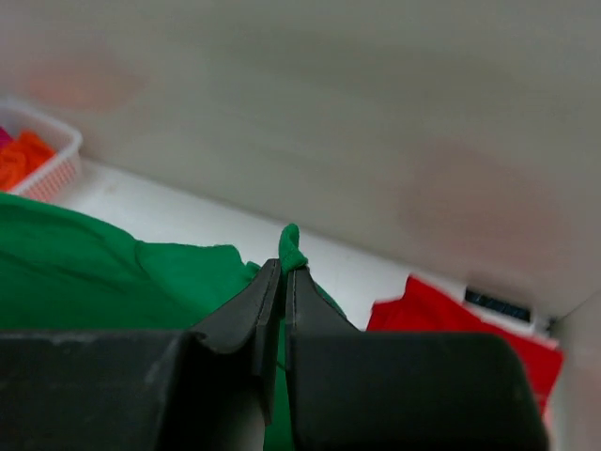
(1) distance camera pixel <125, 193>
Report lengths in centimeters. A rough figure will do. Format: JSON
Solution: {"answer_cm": 77}
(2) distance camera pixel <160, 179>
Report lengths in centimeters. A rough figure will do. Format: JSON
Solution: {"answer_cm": 75}
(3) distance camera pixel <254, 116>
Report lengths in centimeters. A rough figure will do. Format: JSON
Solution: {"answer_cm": 53}
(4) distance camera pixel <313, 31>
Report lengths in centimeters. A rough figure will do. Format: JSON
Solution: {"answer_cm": 40}
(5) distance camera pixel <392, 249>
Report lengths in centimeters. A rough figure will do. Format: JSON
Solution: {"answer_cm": 64}
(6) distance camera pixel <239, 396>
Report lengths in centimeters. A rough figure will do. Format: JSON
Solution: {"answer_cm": 6}
